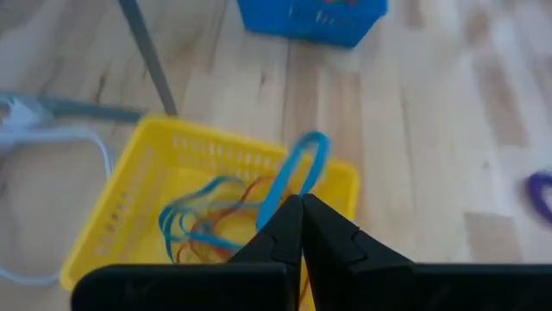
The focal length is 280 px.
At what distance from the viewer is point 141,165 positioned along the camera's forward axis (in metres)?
0.192

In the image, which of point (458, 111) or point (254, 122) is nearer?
point (254, 122)

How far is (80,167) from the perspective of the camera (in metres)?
0.231

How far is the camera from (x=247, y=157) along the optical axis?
0.663 ft

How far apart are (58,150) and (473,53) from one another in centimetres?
45.1

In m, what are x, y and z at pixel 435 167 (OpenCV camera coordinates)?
(0.150, 0.009, 0.263)

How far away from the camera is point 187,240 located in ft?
0.682

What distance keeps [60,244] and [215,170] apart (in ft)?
0.409

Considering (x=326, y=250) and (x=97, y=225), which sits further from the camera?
(x=97, y=225)

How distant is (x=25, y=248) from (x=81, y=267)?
3.51 inches

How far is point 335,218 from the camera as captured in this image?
0.270 ft

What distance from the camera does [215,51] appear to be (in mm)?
297

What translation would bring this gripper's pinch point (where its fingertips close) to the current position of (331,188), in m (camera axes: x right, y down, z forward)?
(0.030, 0.004, 0.097)

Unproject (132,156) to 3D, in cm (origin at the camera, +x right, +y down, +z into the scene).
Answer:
(-9.5, -0.1, 18.2)

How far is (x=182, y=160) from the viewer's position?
8.87 inches

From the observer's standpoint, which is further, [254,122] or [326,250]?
[254,122]

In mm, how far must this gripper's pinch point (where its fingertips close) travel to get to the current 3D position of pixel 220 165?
124

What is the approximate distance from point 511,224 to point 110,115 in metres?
0.373

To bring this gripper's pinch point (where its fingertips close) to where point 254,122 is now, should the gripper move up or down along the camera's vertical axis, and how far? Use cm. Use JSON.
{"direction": "up", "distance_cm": 5.3}

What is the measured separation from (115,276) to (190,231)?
0.187m

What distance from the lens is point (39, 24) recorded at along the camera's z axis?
29.0cm

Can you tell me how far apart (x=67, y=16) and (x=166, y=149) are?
0.221 metres

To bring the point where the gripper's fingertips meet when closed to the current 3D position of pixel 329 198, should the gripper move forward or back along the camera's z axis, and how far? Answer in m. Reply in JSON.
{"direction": "forward", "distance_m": 0.101}

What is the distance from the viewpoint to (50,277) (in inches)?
7.60

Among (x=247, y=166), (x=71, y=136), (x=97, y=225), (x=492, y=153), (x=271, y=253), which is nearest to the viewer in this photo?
(x=271, y=253)

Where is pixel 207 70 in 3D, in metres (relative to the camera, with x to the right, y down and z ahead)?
(-0.072, -0.090, 0.285)

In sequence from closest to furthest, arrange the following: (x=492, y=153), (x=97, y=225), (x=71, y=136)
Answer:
1. (x=97, y=225)
2. (x=71, y=136)
3. (x=492, y=153)
